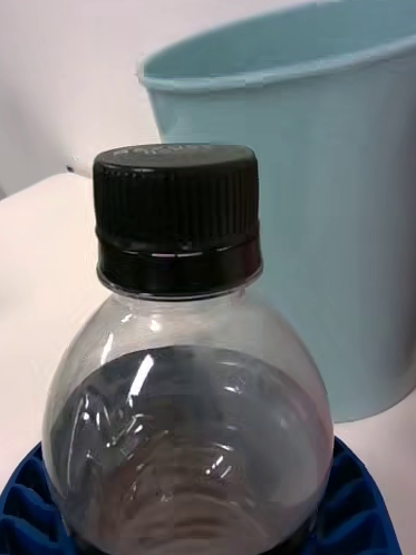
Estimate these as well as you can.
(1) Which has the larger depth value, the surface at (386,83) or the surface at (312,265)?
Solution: Given the surface at (386,83) and the surface at (312,265), the farther one from the lens is the surface at (312,265).
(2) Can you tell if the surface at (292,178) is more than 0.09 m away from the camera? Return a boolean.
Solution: true
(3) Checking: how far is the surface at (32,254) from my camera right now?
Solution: By my estimate, the surface at (32,254) is 0.567 m from the camera.
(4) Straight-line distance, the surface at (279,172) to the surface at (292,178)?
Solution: The vector from the surface at (279,172) to the surface at (292,178) has a length of 0.006 m.
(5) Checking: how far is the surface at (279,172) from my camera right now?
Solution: The surface at (279,172) appears at a camera distance of 0.185 m.
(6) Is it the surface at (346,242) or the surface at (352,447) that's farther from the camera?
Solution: Seen from the camera, of the surface at (346,242) and the surface at (352,447) the further one is the surface at (352,447).
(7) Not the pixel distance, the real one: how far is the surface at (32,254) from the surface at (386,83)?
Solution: Taking depth into account, the surface at (32,254) and the surface at (386,83) are 0.503 m apart.
